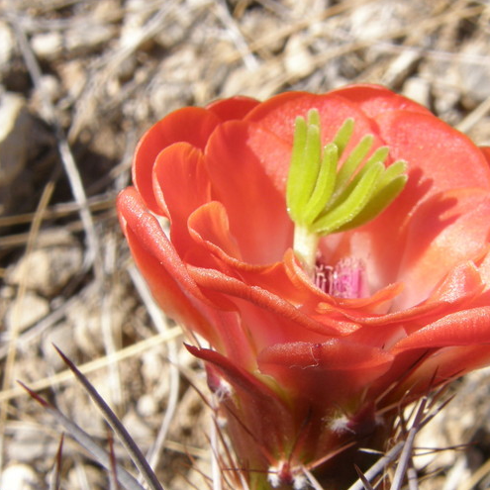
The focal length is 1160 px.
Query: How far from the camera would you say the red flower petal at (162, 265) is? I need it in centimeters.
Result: 10.9 cm.
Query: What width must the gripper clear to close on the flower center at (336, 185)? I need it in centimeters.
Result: 1.1 cm.
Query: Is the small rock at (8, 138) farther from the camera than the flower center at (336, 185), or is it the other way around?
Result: The small rock.
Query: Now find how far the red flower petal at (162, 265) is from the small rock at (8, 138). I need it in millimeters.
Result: 83 mm.
